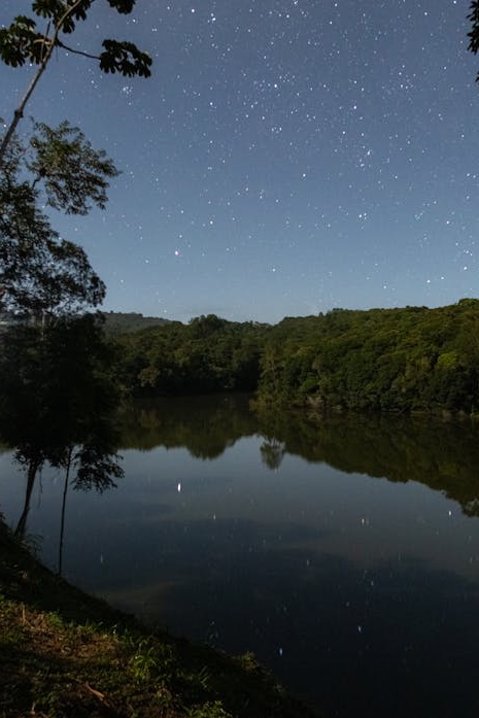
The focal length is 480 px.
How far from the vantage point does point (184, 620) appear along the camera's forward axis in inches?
585

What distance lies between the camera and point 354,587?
17.9 metres

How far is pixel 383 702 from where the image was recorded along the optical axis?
1141 cm

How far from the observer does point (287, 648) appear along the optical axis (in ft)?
44.3

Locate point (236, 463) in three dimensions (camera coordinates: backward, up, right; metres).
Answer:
(-43.48, -9.47, -0.28)

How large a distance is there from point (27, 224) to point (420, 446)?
154ft

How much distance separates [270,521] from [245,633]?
11794 mm

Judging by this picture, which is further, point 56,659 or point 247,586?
point 247,586

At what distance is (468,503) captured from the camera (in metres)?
30.1

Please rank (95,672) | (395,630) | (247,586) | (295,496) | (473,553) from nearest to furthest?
(95,672), (395,630), (247,586), (473,553), (295,496)

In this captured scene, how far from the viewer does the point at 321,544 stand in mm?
22732

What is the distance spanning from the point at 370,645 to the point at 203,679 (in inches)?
342

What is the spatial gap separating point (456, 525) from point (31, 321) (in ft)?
76.7

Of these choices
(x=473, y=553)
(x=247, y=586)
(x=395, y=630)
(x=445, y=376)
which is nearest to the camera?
(x=395, y=630)

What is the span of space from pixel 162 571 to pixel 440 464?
31042 mm

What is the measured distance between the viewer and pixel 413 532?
24748mm

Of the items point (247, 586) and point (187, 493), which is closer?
point (247, 586)

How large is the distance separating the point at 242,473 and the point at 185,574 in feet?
67.1

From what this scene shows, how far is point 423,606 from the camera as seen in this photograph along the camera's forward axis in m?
16.6

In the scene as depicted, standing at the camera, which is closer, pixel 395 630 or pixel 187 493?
pixel 395 630

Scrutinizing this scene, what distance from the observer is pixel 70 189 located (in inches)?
462

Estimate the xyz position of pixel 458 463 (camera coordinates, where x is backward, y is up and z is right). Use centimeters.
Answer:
(-4199, -910, 1913)

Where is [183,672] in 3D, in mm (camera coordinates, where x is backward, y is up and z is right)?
(-6923, -4578, -813)
